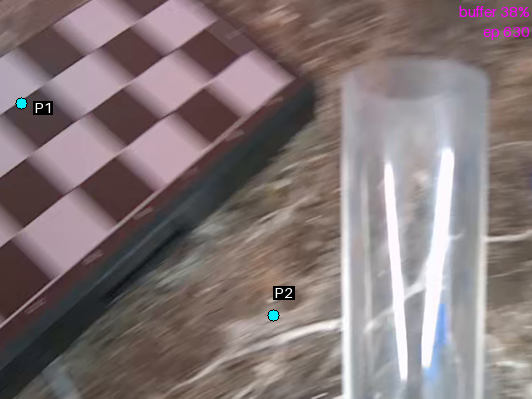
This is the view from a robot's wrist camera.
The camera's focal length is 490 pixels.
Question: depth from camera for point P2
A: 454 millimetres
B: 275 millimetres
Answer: B

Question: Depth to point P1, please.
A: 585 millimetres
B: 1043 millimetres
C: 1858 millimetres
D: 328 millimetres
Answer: D

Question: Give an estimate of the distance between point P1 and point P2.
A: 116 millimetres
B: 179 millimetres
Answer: B

